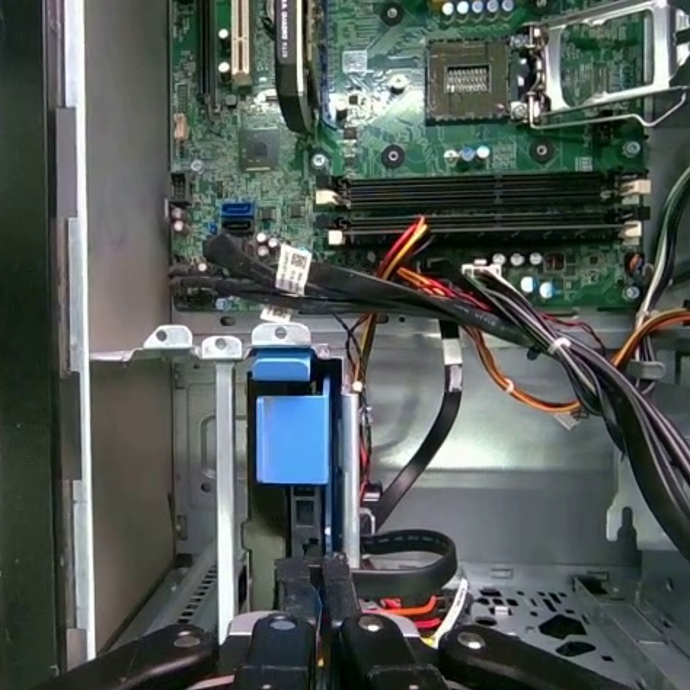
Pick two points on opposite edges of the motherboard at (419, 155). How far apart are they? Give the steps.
True size ≈ 24.3 cm
Endpoints: (172, 155), (645, 155)
Apparent size = 645 - 172 = 473 px
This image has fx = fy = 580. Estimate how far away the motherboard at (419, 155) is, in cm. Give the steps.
Depth = focal length * true size / apparent size = 580 * 24.3 / 473 = 29.8 cm
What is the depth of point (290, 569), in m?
0.149
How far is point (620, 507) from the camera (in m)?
0.253
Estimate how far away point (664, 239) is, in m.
0.284
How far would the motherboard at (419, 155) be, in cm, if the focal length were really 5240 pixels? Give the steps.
Depth = focal length * true size / apparent size = 5240 * 24.3 / 473 = 269.2 cm
